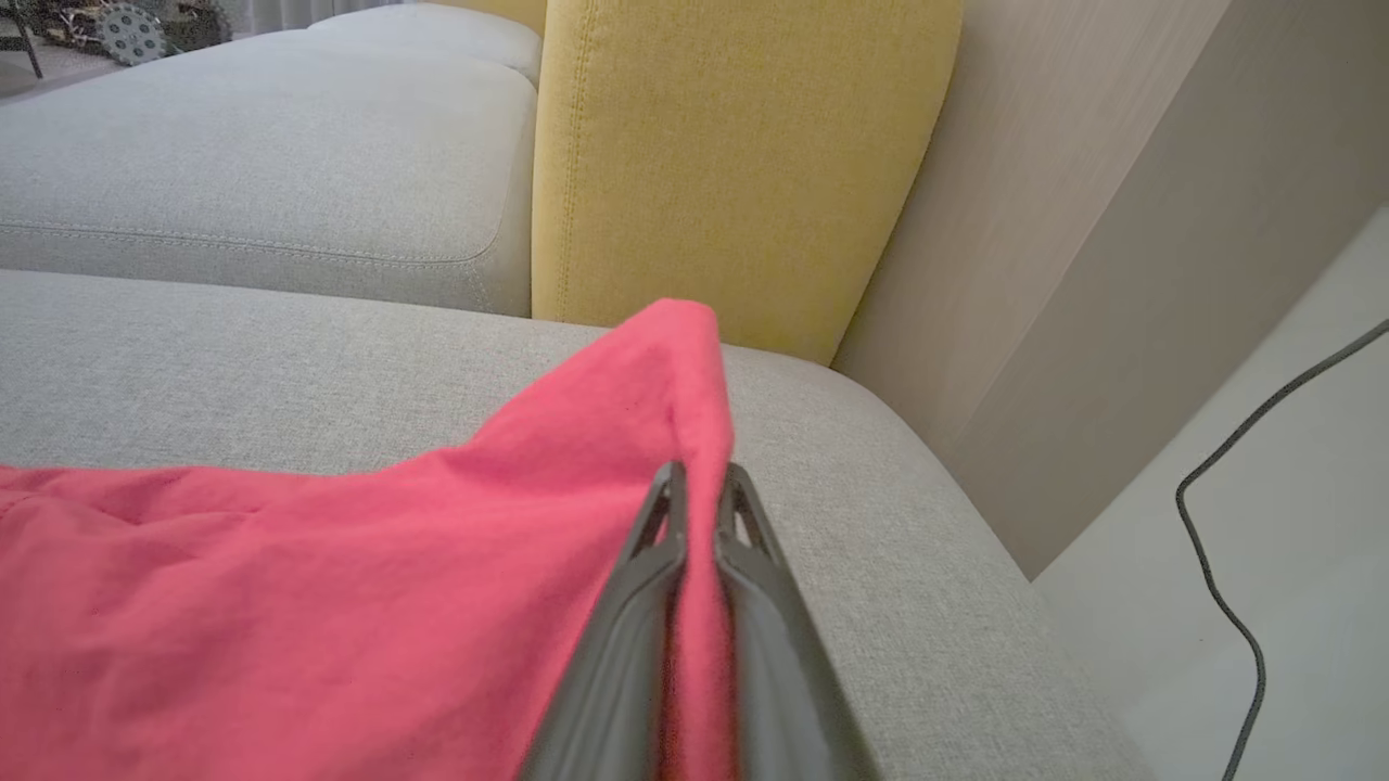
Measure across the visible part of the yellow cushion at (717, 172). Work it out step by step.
Physical size ~ 30.6 cm
Edges: (536, 164), (910, 182)
Size in the image = sqrt((910 - 536)**2 + (182 - 164)**2) = 374 px
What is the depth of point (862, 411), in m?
0.394
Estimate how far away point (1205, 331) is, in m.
0.397
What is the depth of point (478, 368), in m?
0.293
